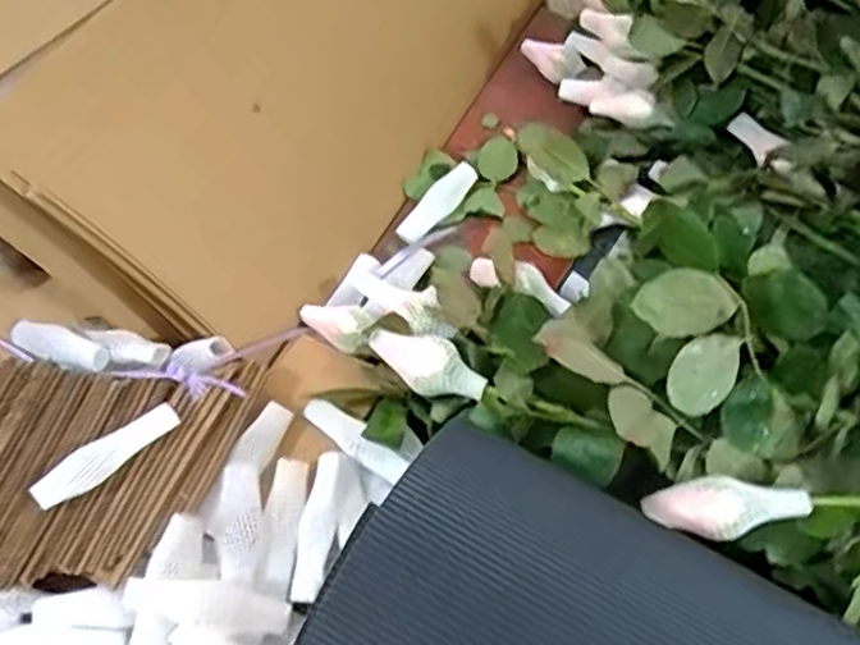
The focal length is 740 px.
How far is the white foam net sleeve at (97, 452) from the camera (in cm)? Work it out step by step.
Opposite edges: (35, 502), (174, 409)
True span ~ 10.4 cm
Apparent span = sqrt((174 - 35)**2 + (502 - 409)**2) = 167 px
Depth = focal length * true span / apparent span = 740 * 10.4 / 167 = 46.1 cm
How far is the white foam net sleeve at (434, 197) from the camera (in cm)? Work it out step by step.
Opposite edges: (473, 167), (401, 239)
True span ~ 8.8 cm
Apparent span = sqrt((473 - 401)**2 + (239 - 167)**2) = 102 px
Depth = focal length * true span / apparent span = 740 * 8.8 / 102 = 63.8 cm
